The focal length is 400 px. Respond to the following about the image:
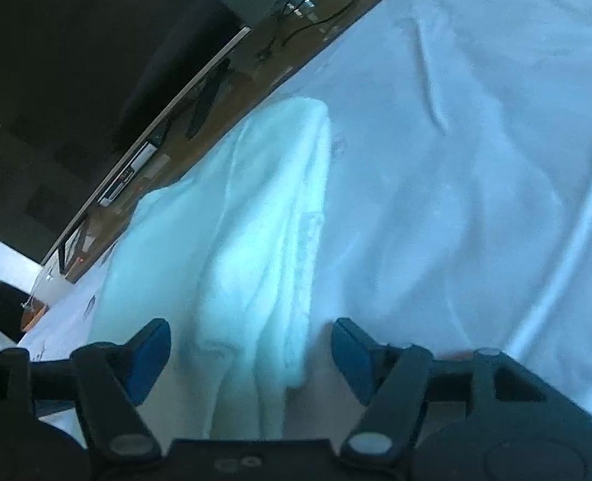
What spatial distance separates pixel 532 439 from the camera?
5.4 cm

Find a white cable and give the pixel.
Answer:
[590,212]

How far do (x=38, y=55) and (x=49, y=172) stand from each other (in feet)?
1.198

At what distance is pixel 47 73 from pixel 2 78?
132 mm

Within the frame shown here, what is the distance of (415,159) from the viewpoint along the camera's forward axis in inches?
6.43

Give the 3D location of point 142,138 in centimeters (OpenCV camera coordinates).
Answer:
(-35.1, -23.6, 87.7)

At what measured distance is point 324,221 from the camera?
0.571 feet

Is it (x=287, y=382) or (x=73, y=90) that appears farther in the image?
(x=73, y=90)

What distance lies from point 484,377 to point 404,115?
0.455ft

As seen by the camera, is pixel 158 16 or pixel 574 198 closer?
pixel 574 198

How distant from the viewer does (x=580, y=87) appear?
0.113m

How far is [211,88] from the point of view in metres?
0.790

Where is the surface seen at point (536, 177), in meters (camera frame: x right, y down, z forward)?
(0.079, -0.020, 0.115)

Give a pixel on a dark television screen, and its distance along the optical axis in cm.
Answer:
(56, 48), 67.8 cm

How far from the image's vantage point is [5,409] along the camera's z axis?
0.053 metres

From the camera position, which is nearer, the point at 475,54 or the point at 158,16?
the point at 475,54

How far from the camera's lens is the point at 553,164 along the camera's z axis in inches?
4.40

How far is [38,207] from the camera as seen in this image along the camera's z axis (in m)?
1.056
